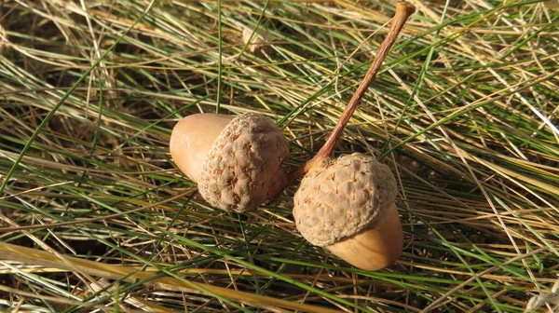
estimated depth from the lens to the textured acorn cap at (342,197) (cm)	13.9
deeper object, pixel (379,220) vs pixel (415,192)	pixel (415,192)
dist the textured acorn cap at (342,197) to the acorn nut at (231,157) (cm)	2.1
